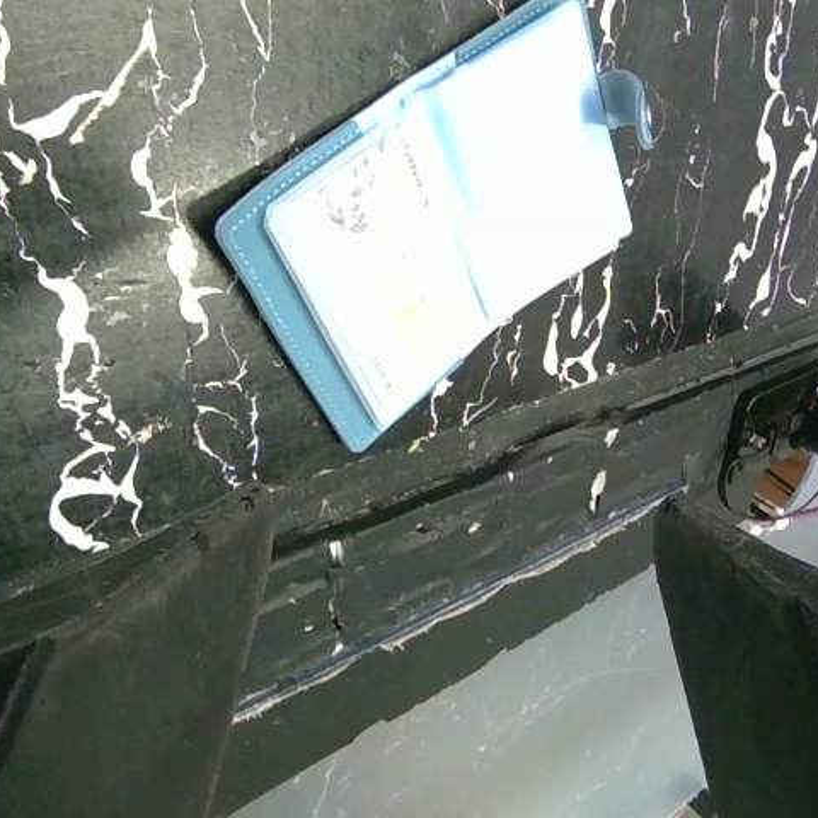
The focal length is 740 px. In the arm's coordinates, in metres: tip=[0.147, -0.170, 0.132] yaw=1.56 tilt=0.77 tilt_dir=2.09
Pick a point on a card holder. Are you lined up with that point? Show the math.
Card holder: at (443, 205)
Going straight down, the gripper lands at: (216, 326)
Offset right in the picture ≈ 0.081 m
Offset up in the picture ≈ 0.027 m
Picture right, in the arm's axes = (cos(yaw), sin(yaw)) = (cos(1.56), sin(1.56)) = (0.011, 1.000)
Picture up, in the arm's axes = (-sin(yaw), cos(yaw)) = (-1.000, 0.011)
Move = offset right × picture right + offset up × picture up = 0.081 × (0.011, 1.000) + 0.027 × (-1.000, 0.011) = (-0.026, 0.081) m
Target = tip + move = (0.147, -0.170) + (-0.026, 0.081) = (0.121, -0.089) m
Distance to move = √((-0.026)² + 0.081²) = 0.085 m
Lined up (within 0.02 m)? 0.085 ≥ 0.02, so no
